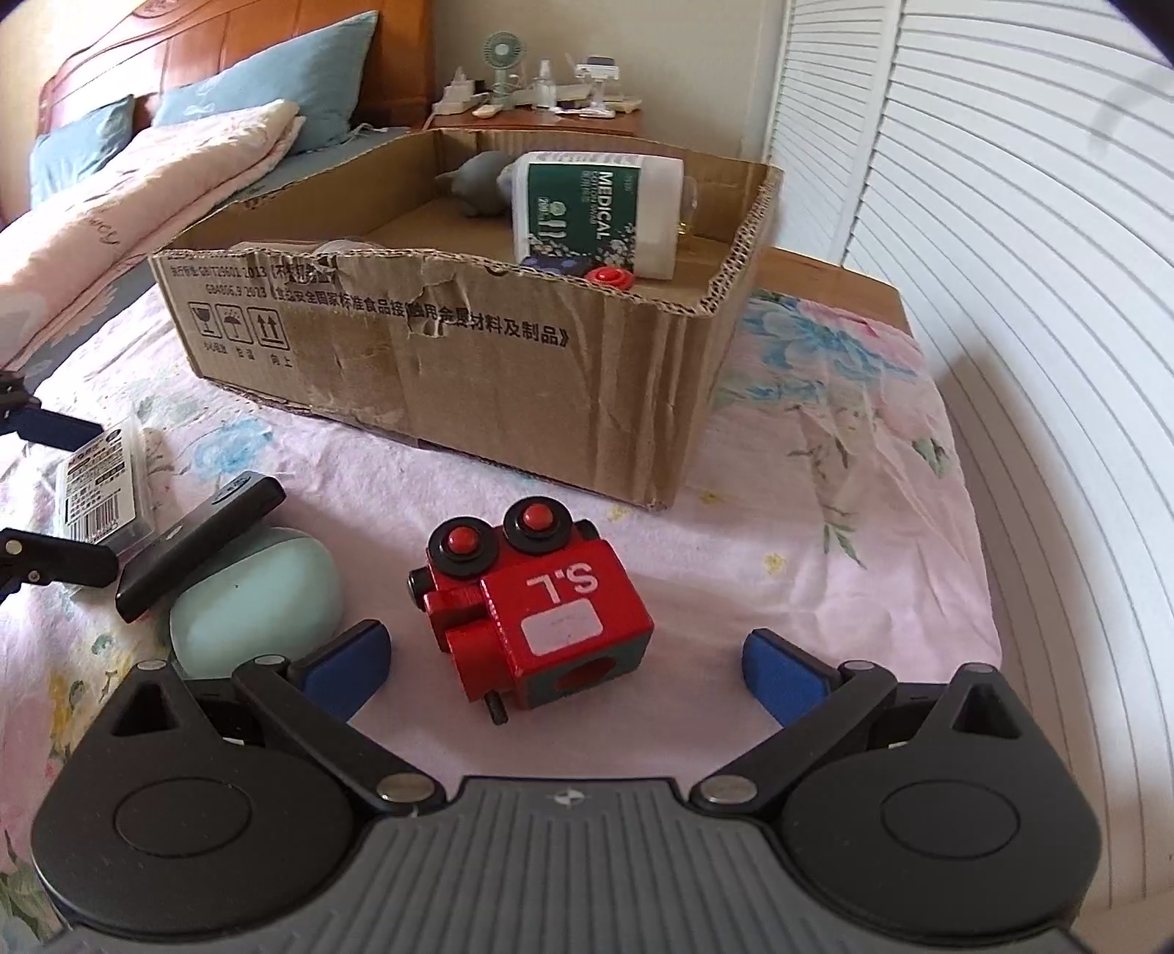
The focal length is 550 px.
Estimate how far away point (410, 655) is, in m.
0.149
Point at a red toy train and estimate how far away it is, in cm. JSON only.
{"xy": [544, 624], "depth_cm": 12.7}
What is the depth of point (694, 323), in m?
0.125
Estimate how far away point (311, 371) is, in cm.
19.4
